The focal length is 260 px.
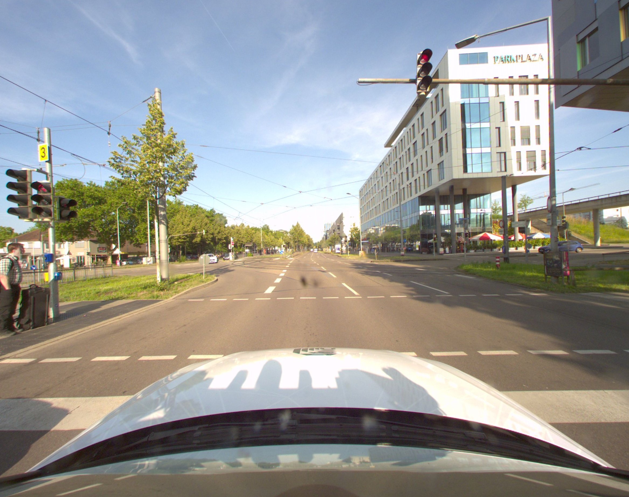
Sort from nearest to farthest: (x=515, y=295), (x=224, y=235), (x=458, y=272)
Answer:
1. (x=515, y=295)
2. (x=458, y=272)
3. (x=224, y=235)

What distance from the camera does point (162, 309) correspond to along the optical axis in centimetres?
687

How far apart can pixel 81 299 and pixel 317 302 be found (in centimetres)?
793

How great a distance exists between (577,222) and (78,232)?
95643 mm

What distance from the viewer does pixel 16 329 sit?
4.98 meters

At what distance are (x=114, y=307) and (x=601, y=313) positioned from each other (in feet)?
38.9

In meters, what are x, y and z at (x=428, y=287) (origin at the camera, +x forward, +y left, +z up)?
(9.53, -4.15, -1.41)

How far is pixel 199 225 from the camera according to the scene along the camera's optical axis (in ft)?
211

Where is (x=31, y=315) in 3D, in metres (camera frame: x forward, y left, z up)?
(5.18, 5.70, -1.34)

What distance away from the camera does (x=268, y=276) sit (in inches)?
589

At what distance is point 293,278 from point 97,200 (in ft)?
155

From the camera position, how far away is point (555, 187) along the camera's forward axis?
9.56 m

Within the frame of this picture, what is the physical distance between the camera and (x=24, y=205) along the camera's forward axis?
5693 millimetres

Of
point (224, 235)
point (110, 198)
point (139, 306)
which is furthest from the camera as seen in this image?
point (224, 235)

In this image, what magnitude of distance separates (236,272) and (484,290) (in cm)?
1519

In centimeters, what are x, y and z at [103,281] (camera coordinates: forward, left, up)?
(1537, 1256, -195)

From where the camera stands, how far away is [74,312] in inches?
261

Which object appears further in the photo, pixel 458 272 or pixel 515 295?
pixel 458 272

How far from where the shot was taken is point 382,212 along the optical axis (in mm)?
74852

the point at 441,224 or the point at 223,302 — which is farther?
the point at 441,224

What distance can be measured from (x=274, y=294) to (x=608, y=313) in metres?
8.35

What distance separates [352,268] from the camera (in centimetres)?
1874

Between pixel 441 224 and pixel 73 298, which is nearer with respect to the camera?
pixel 73 298
